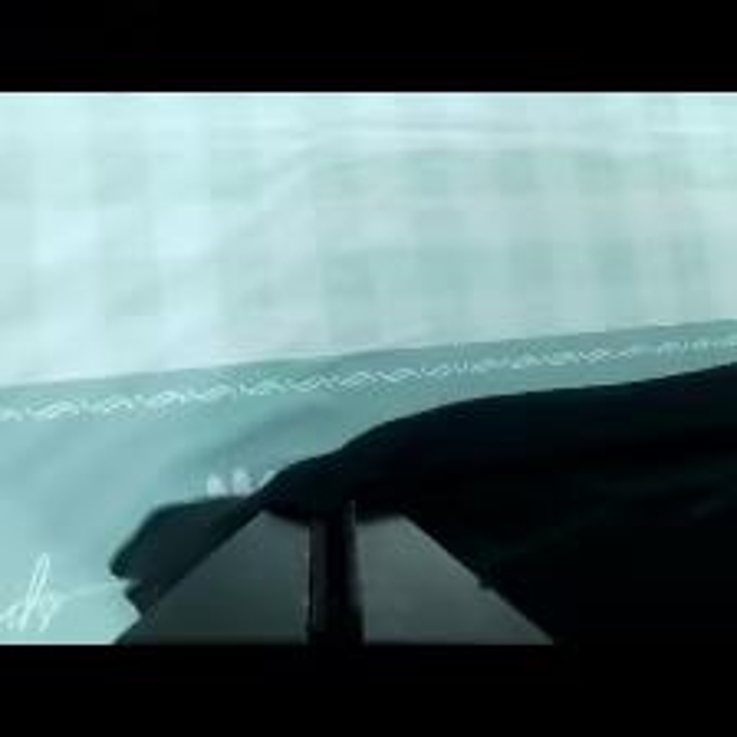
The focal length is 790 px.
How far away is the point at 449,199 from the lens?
612 mm

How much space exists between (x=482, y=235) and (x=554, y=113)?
0.434 feet

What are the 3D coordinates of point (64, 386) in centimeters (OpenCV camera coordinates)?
(-17.9, 0.3, 50.7)

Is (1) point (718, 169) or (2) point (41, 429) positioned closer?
(2) point (41, 429)

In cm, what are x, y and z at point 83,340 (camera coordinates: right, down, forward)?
(-16.9, -2.7, 51.5)

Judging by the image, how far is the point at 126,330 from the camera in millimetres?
524

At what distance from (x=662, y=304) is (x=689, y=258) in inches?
2.04

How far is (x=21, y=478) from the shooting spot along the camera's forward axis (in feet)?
1.61

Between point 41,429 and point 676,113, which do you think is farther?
point 676,113

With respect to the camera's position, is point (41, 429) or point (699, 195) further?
point (699, 195)

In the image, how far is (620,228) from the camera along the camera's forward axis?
2.151ft

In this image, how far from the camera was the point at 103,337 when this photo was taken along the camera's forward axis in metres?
0.52

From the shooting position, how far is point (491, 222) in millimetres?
620

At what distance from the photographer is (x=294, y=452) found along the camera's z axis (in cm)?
54.5

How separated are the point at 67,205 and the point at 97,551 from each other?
228 mm

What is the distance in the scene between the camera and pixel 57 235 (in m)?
0.52

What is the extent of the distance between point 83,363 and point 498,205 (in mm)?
336

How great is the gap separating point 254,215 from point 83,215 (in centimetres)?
11.6

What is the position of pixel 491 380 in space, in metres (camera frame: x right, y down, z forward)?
(0.112, -0.001, 0.599)

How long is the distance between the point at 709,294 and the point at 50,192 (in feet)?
1.74

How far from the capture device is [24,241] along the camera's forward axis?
20.29 inches
